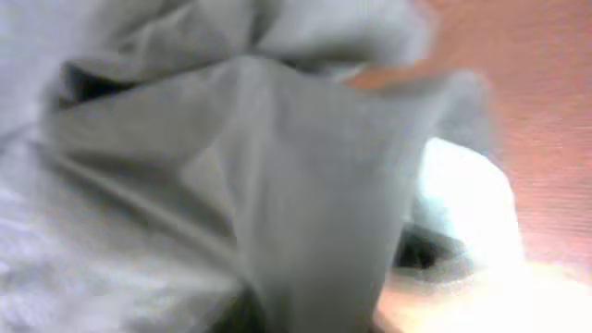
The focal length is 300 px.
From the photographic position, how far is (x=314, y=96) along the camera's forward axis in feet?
0.691

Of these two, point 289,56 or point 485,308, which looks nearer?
point 485,308

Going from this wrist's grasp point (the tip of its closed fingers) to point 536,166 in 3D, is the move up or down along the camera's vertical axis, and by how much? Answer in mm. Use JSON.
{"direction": "up", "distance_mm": 34}

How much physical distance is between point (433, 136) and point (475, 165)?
0.096ft

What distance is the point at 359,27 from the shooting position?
204 mm

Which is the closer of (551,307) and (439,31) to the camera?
(551,307)

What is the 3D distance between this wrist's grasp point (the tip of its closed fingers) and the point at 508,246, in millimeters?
149

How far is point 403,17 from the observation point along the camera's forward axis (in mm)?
199

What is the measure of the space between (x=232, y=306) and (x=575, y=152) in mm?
206

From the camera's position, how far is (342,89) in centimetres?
20.6

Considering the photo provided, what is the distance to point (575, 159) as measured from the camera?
0.552ft

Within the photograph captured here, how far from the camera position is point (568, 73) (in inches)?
6.79

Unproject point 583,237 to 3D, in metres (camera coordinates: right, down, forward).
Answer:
(0.160, 0.040, 0.164)

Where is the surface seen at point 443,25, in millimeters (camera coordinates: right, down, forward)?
(98, -92, 195)

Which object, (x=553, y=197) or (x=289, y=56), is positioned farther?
(x=289, y=56)

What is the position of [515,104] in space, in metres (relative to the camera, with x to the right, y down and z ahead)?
(0.134, -0.037, 0.179)

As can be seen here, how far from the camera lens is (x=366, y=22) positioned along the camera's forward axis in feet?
0.666

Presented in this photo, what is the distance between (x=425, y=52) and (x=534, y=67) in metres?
0.062

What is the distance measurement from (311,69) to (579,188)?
0.176 m

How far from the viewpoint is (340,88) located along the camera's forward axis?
0.206m

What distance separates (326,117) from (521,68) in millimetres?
121

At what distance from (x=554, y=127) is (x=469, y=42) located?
0.233 ft

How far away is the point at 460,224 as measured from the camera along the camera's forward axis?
0.564 ft

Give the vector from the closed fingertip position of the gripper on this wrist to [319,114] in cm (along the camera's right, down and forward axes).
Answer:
(1.8, -7.1, 11.5)
